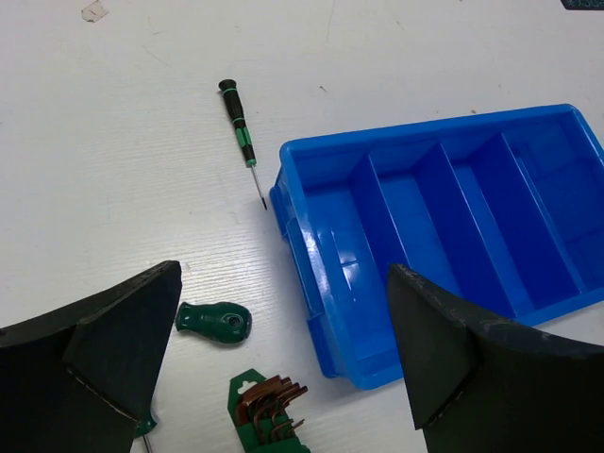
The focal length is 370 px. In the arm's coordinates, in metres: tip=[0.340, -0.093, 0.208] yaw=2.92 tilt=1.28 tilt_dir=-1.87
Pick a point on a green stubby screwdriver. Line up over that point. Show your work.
Green stubby screwdriver: pixel (215, 322)
Spot straight below the gripper: (239, 326)
Error right in the image ~ -0.019 m
Error up in the image ~ 0.002 m
Image right, in the arm's axes = (cos(yaw), sin(yaw)) = (cos(2.92), sin(2.92)) = (-0.976, 0.220)
Image up, in the arm's axes = (-sin(yaw), cos(yaw)) = (-0.220, -0.976)
Move = error right * image right + error up * image up = -0.019 * (-0.976, 0.220) + 0.002 * (-0.220, -0.976) = (0.018, -0.006) m
Target = tip + move = (0.340, -0.093) + (0.018, -0.006) = (0.358, -0.099) m
Distance to move = sqrt(0.018**2 + (-0.006)**2) = 0.019 m
Already lined up (within 0.02 m)? 0.019 < 0.02, so yes
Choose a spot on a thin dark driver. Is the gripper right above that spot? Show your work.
Thin dark driver: pixel (241, 132)
Spot straight below the gripper: (239, 326)
Error right in the image ~ -0.009 m
Error up in the image ~ 0.195 m
Image right, in the arm's axes = (cos(yaw), sin(yaw)) = (cos(2.92), sin(2.92)) = (-0.976, 0.220)
Image up, in the arm's axes = (-sin(yaw), cos(yaw)) = (-0.220, -0.976)
Move = error right * image right + error up * image up = -0.009 * (-0.976, 0.220) + 0.195 * (-0.220, -0.976) = (-0.034, -0.192) m
Target = tip + move = (0.340, -0.093) + (-0.034, -0.192) = (0.306, -0.285) m
Distance to move = sqrt((-0.034)**2 + (-0.192)**2) = 0.195 m
Lined up (within 0.02 m)? 0.195 >= 0.02, so no
